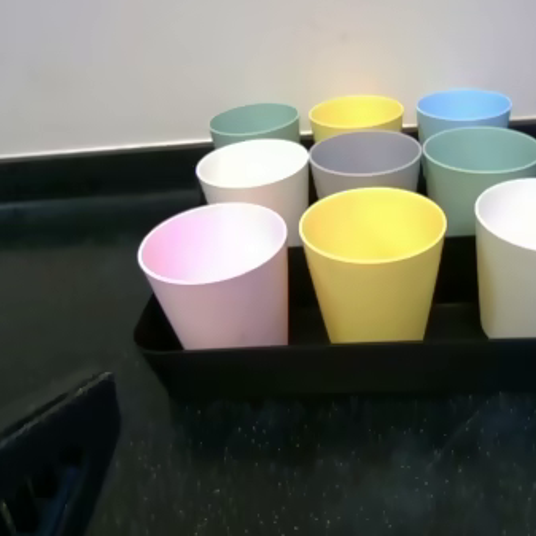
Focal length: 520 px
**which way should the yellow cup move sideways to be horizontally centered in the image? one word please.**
left

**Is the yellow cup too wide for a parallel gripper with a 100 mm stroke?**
no

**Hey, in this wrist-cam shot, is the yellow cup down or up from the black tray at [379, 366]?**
up

